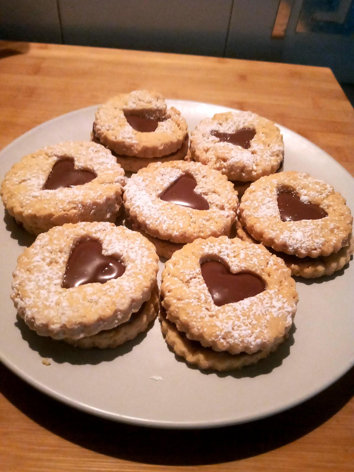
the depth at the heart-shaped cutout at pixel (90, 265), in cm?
24.7 cm

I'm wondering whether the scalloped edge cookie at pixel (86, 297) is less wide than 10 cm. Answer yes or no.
Yes

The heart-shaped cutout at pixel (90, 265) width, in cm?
2.3 cm

